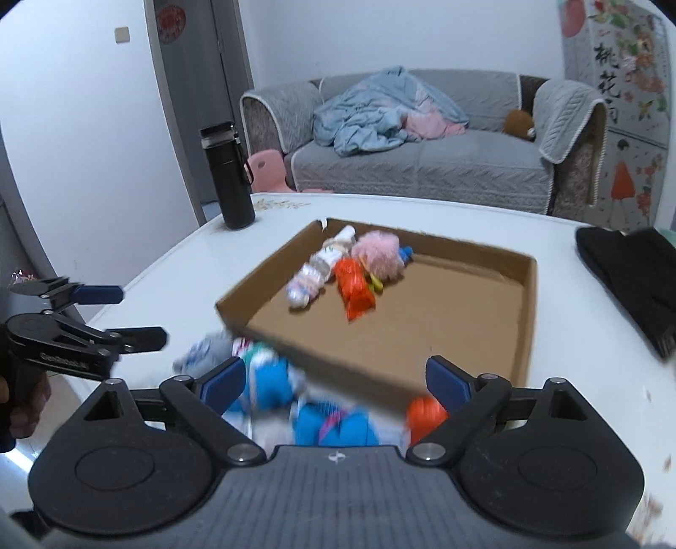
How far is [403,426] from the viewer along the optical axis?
9.47 inches

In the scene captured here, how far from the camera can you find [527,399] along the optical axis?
0.08 metres

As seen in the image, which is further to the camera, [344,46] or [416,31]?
[344,46]

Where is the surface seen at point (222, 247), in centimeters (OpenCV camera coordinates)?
(-21.0, -7.8, 56.0)

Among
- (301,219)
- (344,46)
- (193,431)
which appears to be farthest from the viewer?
(344,46)

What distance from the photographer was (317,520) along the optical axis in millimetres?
40

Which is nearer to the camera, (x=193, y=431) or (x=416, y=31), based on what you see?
(x=193, y=431)

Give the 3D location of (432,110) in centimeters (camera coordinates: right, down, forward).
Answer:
(49.6, -91.3, 136.8)

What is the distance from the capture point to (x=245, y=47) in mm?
1623

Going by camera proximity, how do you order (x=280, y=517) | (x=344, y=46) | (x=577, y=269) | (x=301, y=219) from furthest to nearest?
(x=344, y=46) → (x=301, y=219) → (x=577, y=269) → (x=280, y=517)

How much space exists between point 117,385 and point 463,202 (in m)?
1.30

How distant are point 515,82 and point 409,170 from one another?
90.3cm

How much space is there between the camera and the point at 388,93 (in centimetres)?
136.9

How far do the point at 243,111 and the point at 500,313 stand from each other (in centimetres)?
146.9

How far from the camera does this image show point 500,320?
1.032 ft

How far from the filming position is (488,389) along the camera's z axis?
0.08 m

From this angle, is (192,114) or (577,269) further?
(192,114)

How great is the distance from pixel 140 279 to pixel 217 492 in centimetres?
59.9

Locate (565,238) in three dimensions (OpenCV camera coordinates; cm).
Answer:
(39.8, -8.8, 43.0)

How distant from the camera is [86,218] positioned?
1014 millimetres

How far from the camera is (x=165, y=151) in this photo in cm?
132.6

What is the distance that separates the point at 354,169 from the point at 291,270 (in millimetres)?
985

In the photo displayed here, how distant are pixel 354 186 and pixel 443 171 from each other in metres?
0.39
